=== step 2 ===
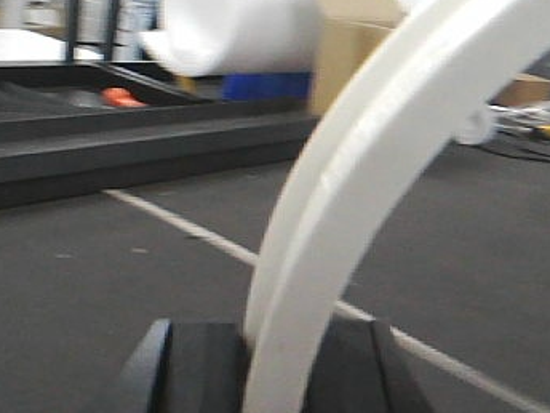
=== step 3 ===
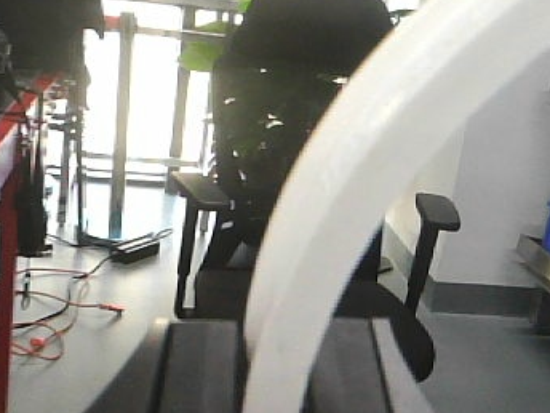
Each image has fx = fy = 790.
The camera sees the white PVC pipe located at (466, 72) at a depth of 7.9 cm.
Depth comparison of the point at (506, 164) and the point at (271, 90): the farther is the point at (506, 164).
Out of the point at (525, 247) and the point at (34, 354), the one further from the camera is the point at (525, 247).
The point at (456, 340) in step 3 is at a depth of 257.5 cm.
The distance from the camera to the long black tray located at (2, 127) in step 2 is 119.2 cm.
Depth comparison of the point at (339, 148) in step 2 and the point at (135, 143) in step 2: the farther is the point at (135, 143) in step 2.
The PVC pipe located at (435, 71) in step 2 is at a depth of 9.0 cm.
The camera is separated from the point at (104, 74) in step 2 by 201.4 cm.
